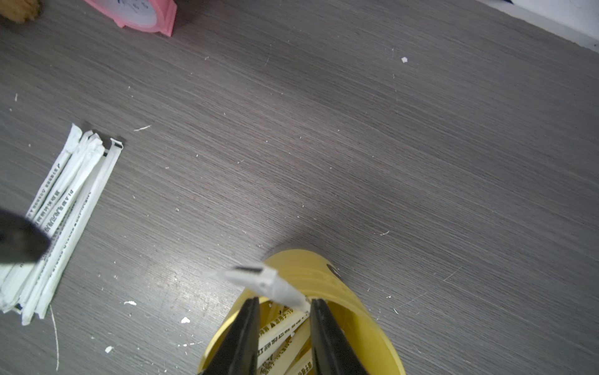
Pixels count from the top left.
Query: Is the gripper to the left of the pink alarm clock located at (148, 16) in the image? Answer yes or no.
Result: No.
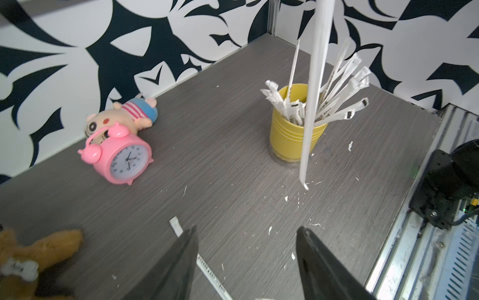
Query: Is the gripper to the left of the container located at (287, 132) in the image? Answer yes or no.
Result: Yes.
